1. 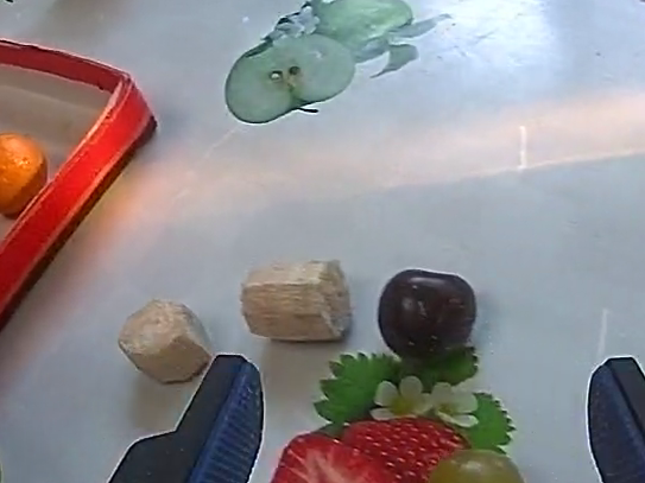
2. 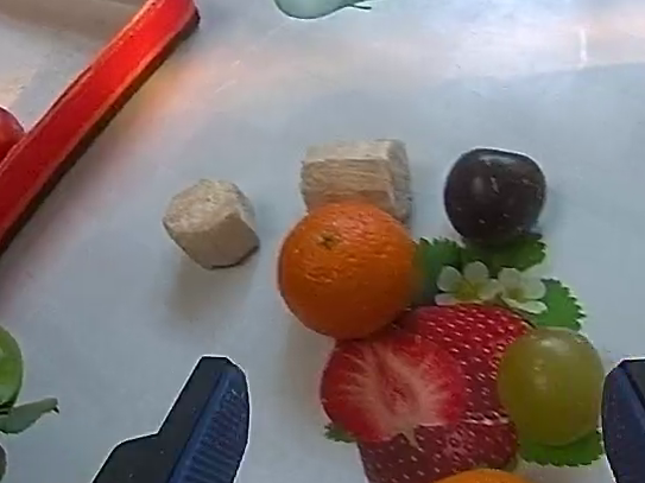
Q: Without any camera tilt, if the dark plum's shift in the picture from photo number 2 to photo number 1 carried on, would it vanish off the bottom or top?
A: bottom
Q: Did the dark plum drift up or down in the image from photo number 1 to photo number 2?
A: up
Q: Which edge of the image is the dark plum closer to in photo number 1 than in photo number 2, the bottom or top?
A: bottom
